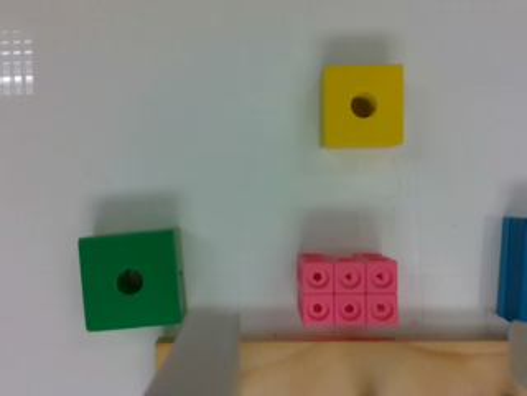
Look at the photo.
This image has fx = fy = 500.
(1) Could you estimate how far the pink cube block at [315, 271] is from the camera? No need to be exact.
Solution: 31 cm
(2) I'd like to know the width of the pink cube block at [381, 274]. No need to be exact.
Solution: 2 cm
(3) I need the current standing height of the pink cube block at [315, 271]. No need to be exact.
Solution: 4 cm
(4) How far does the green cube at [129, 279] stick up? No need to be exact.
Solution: 3 cm
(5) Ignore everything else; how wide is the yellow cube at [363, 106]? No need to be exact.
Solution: 5 cm
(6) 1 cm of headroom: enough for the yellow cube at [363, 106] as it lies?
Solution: no
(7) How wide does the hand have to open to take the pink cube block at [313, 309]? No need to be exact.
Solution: 2 cm
